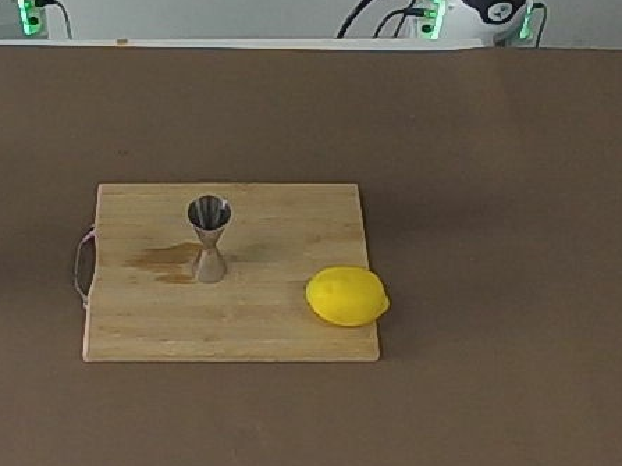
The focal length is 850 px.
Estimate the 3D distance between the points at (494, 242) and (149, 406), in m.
0.47
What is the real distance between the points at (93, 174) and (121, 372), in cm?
28.3
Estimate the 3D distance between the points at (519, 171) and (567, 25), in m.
1.12
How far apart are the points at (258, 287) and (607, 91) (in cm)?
60.0
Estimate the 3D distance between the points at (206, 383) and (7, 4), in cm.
71.5
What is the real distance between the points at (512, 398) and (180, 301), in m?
0.38
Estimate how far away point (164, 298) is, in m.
0.98
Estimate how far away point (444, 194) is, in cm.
110.0
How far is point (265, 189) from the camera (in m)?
1.08
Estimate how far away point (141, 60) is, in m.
1.24
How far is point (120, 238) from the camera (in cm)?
103.0
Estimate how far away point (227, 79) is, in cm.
121.4
